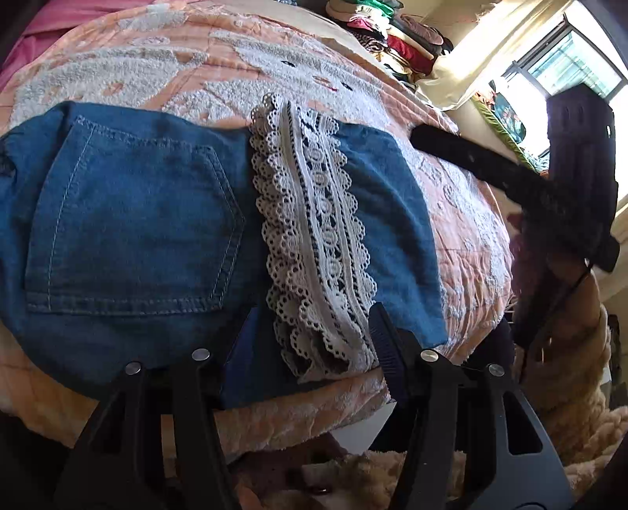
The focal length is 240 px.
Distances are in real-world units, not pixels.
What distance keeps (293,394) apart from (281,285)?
70mm

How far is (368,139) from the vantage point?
217 millimetres

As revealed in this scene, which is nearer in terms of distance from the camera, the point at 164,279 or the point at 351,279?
the point at 164,279

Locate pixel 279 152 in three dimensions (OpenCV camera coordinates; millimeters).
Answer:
(-22, -64, 148)

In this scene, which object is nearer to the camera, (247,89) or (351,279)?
(351,279)

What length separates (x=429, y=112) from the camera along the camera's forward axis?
0.540 meters

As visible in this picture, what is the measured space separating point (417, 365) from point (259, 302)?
0.271ft

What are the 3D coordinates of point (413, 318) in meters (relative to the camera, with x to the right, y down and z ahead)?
(0.076, 0.052, 0.168)

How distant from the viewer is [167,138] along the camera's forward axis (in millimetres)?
115

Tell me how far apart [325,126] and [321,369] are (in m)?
0.179

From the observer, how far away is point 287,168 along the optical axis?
145mm

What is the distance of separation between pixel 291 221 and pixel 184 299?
7.0 cm

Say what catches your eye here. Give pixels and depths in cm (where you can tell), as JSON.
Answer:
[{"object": "bed", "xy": [314, 408], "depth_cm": 14.0}, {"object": "back pocket", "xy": [133, 227], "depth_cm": 8.8}, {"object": "fuzzy beige sleeve", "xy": [568, 392]}]

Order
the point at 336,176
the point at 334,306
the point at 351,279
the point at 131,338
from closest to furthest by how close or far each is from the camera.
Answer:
the point at 131,338
the point at 334,306
the point at 351,279
the point at 336,176

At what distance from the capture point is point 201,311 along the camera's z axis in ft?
0.337

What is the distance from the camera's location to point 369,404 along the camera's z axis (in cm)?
17.4

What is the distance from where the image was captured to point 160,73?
16.6cm

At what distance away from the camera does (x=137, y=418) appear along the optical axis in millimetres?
42
